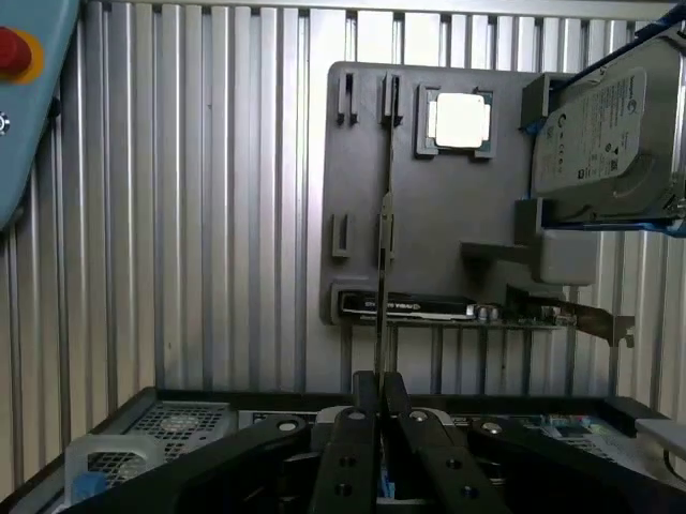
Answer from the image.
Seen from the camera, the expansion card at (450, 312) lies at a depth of 28.1 cm.
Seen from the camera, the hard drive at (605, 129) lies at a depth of 25.8 cm.
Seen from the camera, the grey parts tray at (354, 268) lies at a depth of 35.0 cm.
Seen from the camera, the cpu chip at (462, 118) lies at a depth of 33.4 cm.
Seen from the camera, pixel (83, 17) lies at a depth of 33.8 cm.
